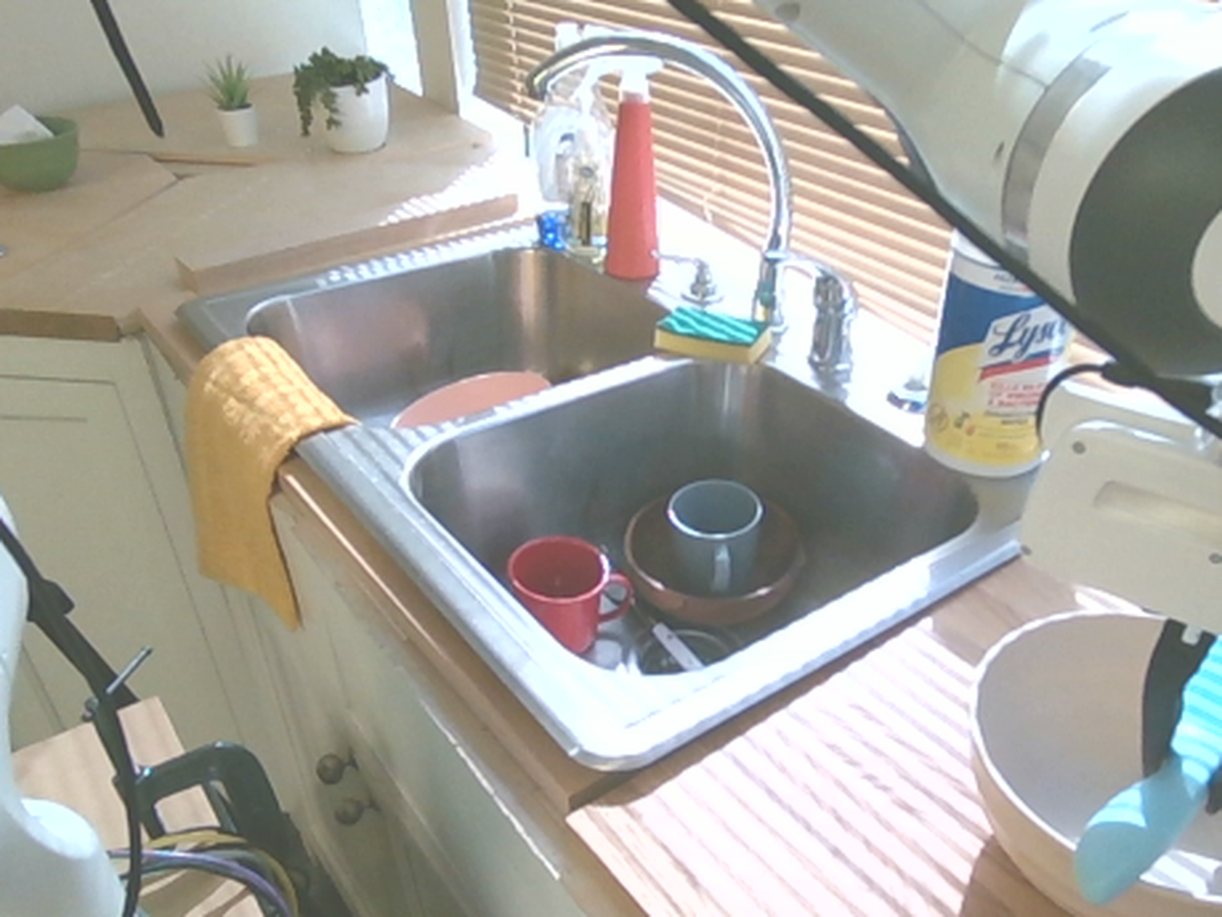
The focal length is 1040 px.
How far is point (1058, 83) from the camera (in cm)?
29.9
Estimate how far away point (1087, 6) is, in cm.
32.1
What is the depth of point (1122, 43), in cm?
28.7
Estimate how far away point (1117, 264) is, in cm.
27.6
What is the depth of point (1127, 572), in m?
0.423
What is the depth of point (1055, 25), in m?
0.323
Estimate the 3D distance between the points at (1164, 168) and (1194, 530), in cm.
18.2
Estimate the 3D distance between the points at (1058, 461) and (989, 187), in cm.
13.2
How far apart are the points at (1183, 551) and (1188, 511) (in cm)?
1.6
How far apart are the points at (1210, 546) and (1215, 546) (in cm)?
0.2
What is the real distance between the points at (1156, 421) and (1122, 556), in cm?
5.6
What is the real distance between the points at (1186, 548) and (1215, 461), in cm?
3.9
